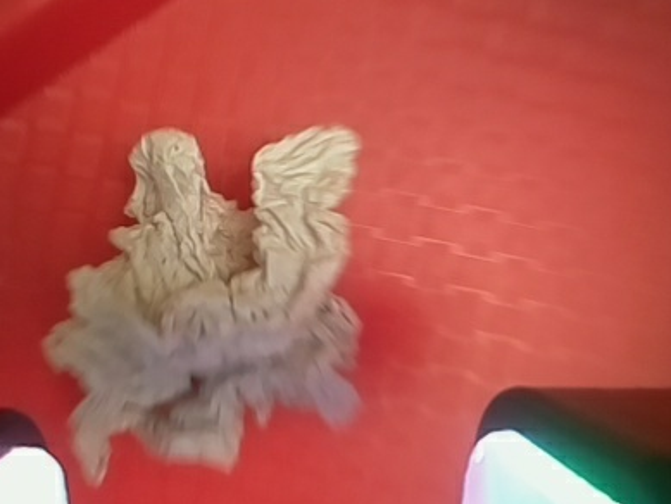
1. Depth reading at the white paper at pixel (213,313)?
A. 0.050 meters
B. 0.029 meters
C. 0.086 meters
C
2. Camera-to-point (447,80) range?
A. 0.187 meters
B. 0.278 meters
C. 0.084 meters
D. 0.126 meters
D
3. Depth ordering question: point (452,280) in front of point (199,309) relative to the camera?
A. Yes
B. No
B
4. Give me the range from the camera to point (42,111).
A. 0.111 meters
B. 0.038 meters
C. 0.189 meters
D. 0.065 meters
A
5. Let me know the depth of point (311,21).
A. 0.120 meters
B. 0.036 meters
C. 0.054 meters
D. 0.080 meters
A
